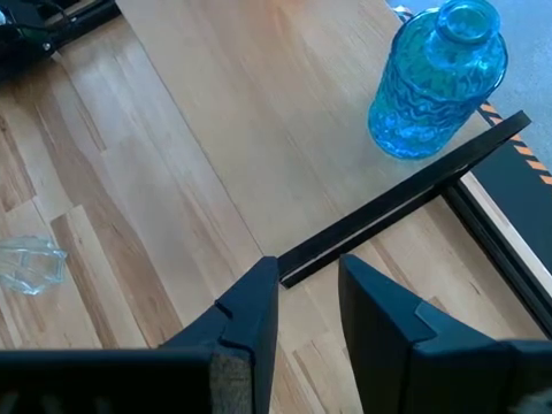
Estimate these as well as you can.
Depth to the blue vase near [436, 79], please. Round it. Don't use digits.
Twenty centimetres
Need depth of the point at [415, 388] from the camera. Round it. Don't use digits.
Six centimetres
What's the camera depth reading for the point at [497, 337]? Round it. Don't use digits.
Thirty-eight centimetres
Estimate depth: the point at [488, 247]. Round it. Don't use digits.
Forty centimetres
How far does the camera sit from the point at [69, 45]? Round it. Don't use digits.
Fifty centimetres
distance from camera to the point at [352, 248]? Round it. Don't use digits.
Forty-one centimetres
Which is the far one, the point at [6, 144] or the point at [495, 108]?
The point at [495, 108]
